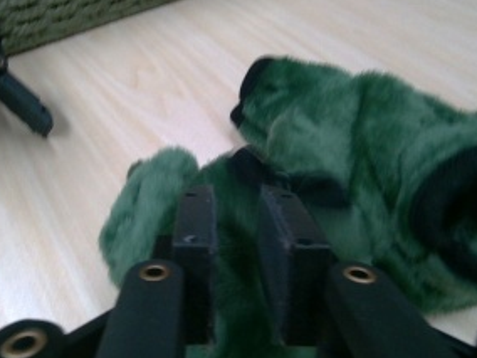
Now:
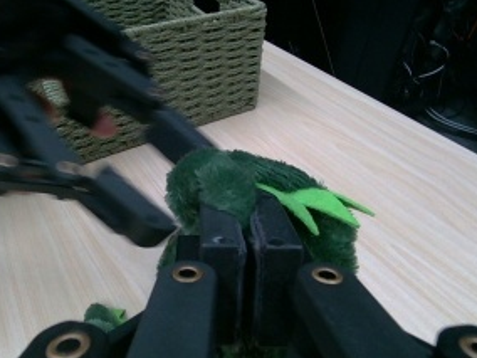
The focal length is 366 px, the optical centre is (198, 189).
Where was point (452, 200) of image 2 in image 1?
out of view
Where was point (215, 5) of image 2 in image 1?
out of view
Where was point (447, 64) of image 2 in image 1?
out of view
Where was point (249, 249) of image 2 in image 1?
on the gripper
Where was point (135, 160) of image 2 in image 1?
[151, 23]
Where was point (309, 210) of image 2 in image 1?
moved
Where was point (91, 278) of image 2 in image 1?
[117, 138]
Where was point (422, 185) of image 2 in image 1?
out of view
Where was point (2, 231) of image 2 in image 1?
hidden
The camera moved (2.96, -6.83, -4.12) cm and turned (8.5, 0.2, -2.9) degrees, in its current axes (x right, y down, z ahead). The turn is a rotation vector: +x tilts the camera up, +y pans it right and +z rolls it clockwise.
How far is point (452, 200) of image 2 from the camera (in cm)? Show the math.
Same point in image 1: out of view, so can't triangulate
Estimated depth ≈ 33.7 cm
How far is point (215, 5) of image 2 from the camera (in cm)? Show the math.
Same point in image 1: out of view, so can't triangulate
Estimated depth ≈ 52.3 cm
